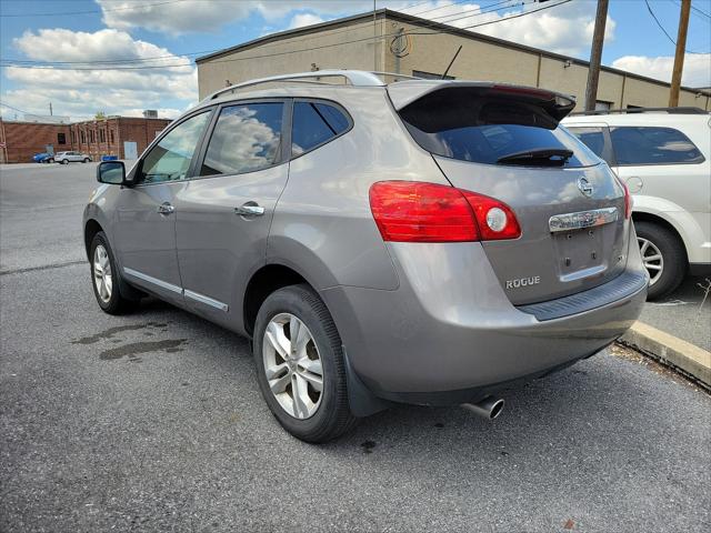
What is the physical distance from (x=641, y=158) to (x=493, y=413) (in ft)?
13.4

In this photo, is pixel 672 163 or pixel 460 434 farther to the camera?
pixel 672 163

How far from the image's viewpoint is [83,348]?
4074mm

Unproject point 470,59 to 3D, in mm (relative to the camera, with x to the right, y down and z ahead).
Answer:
(5625, -10135, 27453)

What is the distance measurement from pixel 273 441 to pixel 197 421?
47 cm

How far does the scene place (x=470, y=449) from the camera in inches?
110

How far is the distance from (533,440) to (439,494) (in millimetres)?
725

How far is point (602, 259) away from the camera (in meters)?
2.77

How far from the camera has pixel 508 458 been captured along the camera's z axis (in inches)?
107

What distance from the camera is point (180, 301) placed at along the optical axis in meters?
3.74

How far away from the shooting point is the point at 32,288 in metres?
5.88

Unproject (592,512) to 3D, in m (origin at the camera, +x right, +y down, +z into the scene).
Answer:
(0.99, 1.03, 2.34)

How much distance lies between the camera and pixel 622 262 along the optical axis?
2.98 meters

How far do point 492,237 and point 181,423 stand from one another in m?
1.90

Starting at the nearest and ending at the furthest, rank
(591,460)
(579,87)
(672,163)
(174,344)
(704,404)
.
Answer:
(591,460), (704,404), (174,344), (672,163), (579,87)

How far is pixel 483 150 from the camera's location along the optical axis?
2445 millimetres

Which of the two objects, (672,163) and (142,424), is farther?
(672,163)

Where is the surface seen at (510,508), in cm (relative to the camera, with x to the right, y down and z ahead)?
(65, 101, 235)

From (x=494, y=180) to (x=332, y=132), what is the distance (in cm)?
83

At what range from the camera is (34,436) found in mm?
2811

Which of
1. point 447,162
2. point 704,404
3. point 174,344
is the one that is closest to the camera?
point 447,162

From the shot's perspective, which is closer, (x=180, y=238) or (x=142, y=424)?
(x=142, y=424)

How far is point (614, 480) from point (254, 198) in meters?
2.20
